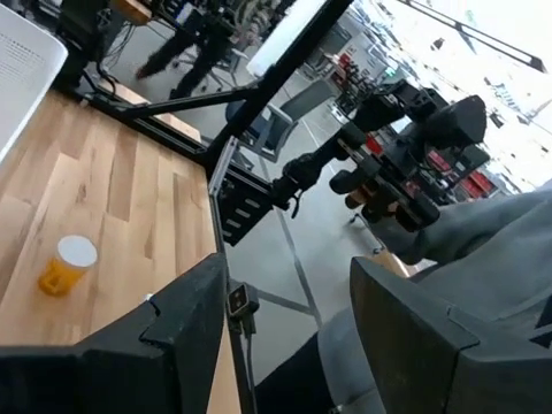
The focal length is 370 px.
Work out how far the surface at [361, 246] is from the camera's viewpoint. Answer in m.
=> 4.094
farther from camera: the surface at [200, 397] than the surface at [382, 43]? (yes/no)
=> No.
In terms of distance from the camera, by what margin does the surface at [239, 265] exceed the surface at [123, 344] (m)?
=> 2.326
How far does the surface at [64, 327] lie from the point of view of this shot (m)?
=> 0.413
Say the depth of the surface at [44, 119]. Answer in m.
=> 0.630
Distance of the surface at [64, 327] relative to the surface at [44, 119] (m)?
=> 0.398
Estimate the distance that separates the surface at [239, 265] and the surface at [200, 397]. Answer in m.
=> 2.339
